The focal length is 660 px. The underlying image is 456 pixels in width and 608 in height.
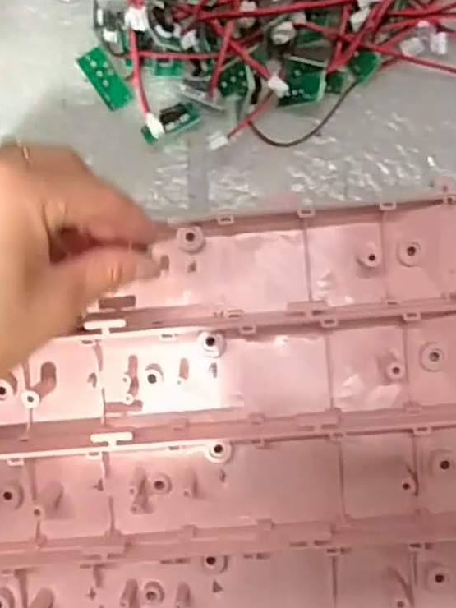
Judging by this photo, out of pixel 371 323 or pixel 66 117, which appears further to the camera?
pixel 66 117

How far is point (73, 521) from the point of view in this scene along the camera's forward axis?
0.314 meters

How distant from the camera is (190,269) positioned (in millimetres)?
327

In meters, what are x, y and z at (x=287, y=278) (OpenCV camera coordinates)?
(0.029, -0.012, 0.323)

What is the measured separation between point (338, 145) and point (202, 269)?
3.59 inches

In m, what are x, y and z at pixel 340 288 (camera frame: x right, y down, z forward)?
(0.055, -0.007, 0.323)

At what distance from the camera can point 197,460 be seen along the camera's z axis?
31.2 centimetres

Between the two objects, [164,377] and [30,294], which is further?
[164,377]

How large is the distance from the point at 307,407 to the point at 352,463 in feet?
0.111

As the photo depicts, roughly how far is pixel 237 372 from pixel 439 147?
14.8 cm

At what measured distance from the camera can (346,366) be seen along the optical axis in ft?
1.031

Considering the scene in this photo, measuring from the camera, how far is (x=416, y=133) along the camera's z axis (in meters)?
0.329

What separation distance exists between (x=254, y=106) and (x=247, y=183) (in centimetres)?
3.7

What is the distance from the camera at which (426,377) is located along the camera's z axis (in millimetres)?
312

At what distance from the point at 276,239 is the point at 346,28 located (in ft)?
0.339

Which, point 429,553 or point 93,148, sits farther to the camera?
point 93,148

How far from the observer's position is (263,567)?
30.3 cm

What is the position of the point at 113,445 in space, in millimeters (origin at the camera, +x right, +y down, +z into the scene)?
(-52, 65, 295)

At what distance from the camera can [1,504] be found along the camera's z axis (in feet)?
1.035

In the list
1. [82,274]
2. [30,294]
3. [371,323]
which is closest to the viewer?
[30,294]

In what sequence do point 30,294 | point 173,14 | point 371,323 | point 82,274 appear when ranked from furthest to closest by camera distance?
1. point 173,14
2. point 371,323
3. point 82,274
4. point 30,294

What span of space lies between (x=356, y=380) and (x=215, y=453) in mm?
76

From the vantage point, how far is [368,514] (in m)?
0.301
